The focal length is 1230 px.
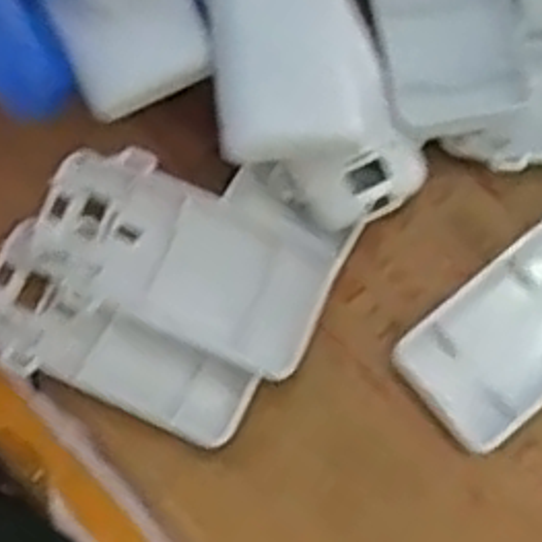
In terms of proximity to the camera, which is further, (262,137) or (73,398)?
(73,398)

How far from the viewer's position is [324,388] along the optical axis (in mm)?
415

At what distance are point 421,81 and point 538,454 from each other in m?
0.128

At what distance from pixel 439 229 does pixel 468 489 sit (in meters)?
0.088

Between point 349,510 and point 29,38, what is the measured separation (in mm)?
180

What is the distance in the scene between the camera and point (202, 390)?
0.404m

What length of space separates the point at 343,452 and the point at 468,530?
0.047 m

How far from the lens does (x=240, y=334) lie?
0.399 metres

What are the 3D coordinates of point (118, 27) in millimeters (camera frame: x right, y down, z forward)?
(-48, -76, 383)

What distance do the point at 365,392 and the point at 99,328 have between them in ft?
0.299

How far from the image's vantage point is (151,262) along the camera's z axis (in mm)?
404

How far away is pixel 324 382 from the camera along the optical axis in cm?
41.5

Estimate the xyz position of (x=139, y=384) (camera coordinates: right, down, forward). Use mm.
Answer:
(-43, 37, 405)

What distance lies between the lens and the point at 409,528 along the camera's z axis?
401mm

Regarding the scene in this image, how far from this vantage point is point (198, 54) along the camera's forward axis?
392 mm

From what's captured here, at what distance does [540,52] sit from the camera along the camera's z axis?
1.381 ft

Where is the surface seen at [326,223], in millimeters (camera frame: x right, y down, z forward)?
(19, -16, 408)

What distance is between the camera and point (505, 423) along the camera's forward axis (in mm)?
395
